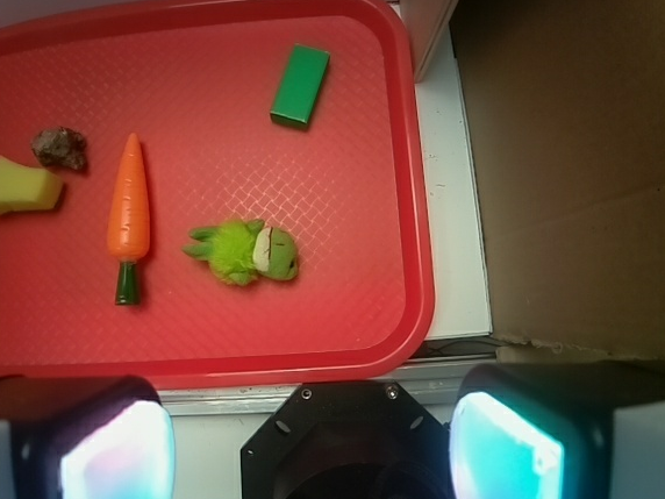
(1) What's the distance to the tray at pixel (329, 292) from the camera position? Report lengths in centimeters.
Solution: 26.9cm
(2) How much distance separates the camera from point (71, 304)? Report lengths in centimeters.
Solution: 25.8cm
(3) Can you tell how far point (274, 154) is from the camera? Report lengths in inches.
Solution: 10.9in
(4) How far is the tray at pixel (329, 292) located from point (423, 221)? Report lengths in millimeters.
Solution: 81mm
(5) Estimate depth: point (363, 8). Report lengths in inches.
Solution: 11.1in
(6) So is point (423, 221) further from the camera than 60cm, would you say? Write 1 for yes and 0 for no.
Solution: 0
